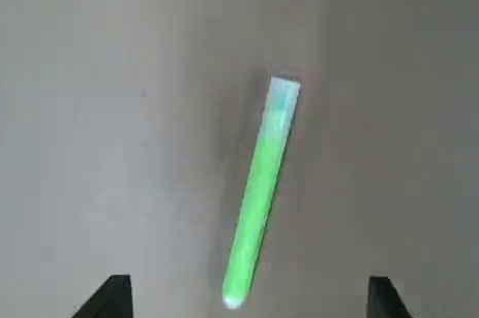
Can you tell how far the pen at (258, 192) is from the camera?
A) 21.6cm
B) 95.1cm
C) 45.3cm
A) 21.6cm
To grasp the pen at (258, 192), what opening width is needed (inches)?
0.7in.
